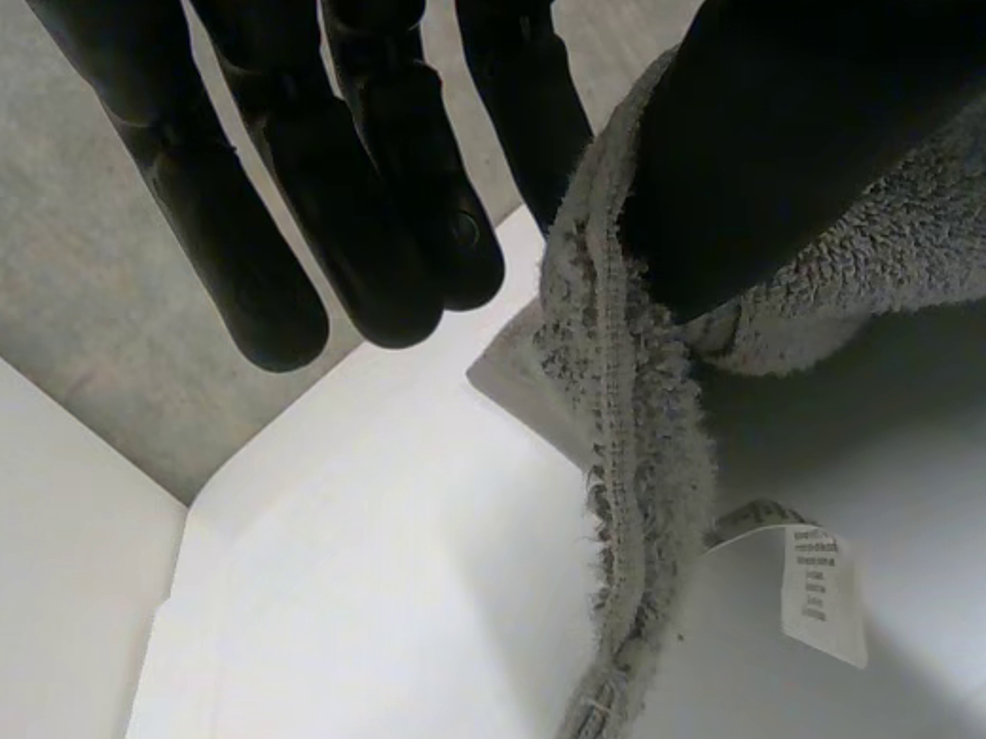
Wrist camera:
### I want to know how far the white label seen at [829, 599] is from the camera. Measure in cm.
20.1 cm.

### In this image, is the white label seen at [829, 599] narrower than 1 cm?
No.

